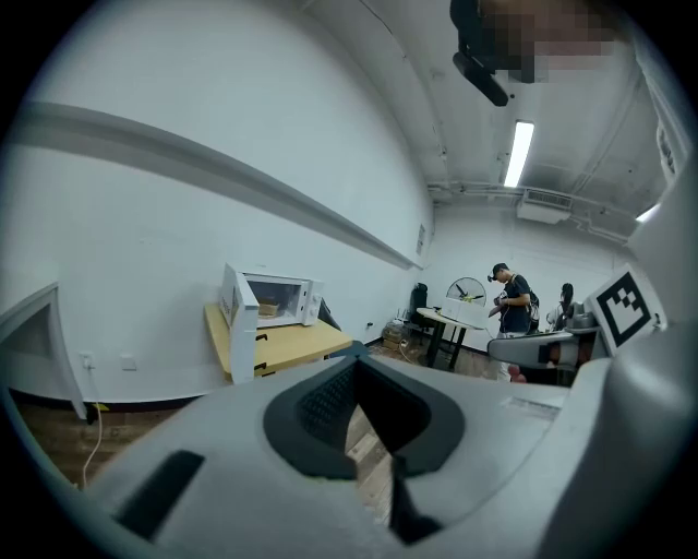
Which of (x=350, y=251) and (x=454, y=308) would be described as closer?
(x=350, y=251)

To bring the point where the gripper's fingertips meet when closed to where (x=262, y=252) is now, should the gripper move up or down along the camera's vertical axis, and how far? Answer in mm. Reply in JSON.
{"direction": "up", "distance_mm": 218}

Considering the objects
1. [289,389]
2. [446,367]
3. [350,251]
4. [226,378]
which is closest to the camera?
[289,389]

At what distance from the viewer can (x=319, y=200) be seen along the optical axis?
1051 millimetres

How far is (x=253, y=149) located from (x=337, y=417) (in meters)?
1.069

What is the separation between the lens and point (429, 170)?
2.492m

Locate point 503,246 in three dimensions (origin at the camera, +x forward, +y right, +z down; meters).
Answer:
(2.647, 3.109, -0.663)

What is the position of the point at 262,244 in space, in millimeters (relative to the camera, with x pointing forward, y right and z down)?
(962, -571, -219)

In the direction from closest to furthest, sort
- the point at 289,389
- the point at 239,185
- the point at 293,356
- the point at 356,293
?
1. the point at 289,389
2. the point at 293,356
3. the point at 239,185
4. the point at 356,293

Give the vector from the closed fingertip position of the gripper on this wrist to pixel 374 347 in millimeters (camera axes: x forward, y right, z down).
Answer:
(2308, 343, 1019)

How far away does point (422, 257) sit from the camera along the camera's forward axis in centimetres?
326.5

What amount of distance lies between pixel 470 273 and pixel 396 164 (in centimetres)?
263.5

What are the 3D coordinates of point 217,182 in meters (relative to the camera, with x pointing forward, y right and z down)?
(0.675, -0.732, -0.522)

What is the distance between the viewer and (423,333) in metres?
3.327

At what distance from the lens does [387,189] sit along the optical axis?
172.4 centimetres

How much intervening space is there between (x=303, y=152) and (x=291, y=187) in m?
0.259

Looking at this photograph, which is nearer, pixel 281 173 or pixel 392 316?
pixel 281 173

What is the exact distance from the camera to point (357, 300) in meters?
1.898

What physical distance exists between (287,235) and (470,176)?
3.195 meters

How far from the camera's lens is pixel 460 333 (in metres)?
2.125

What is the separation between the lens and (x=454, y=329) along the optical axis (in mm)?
2988

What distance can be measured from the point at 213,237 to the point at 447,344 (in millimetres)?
4008

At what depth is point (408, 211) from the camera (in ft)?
7.478

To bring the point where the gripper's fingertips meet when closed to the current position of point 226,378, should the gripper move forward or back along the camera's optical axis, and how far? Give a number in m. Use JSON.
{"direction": "forward", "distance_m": 0.263}

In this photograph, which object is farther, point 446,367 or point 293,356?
point 446,367

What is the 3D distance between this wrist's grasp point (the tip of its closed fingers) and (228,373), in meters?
0.503

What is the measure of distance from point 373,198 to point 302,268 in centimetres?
98.3
